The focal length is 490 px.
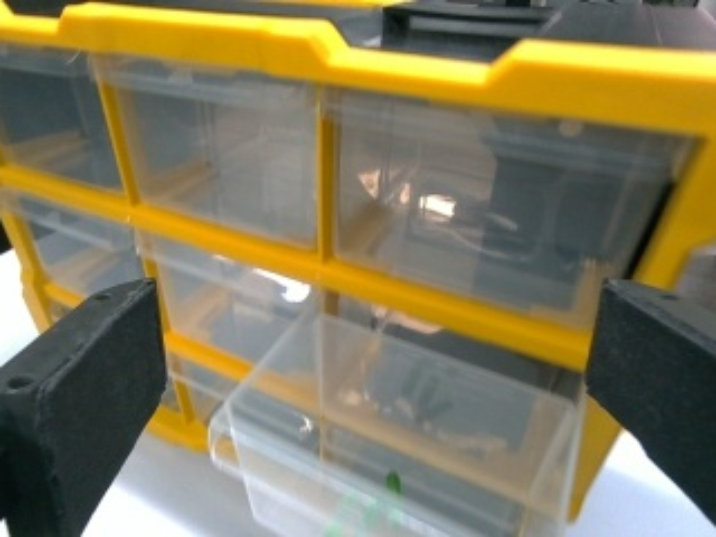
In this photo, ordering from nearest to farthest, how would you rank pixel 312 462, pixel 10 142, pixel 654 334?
1. pixel 654 334
2. pixel 312 462
3. pixel 10 142

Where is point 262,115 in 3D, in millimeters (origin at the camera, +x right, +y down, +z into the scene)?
(-40, -64, 200)

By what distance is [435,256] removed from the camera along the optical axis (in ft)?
0.654

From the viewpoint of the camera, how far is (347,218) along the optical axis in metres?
0.207

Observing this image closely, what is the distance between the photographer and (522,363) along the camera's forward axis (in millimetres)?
207

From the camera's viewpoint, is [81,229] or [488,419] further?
[81,229]

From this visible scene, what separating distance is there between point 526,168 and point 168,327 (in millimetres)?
243

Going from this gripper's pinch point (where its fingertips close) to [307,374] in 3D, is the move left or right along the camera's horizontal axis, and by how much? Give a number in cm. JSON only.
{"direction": "left", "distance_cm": 2.4}

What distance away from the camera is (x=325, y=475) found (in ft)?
0.506

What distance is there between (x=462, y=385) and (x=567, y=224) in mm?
76

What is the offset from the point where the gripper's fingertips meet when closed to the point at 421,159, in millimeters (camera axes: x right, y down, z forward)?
(20, -49, 68)

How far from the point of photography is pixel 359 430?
21.1 centimetres

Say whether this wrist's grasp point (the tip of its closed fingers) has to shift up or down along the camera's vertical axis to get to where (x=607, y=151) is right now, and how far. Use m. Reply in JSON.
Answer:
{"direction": "up", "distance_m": 0.043}

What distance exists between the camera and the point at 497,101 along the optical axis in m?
0.148

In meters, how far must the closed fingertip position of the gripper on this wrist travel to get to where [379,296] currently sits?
0.100

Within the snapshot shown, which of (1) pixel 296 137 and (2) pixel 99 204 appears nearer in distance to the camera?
(1) pixel 296 137

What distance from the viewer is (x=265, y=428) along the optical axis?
18.1 cm

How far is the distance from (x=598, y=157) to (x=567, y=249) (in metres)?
0.039

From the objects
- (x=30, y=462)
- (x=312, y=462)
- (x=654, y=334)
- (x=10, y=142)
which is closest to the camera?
(x=30, y=462)

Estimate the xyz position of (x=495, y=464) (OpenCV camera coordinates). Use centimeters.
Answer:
(5.6, 8.0, 20.1)

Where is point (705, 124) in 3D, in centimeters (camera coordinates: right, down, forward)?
(8.9, -3.7, 12.9)

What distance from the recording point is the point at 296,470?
160mm

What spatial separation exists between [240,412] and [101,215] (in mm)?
163

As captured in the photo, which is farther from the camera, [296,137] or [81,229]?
[81,229]

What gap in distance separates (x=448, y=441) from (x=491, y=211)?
0.325 feet

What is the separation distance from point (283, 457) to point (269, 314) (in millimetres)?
109

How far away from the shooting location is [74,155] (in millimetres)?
270
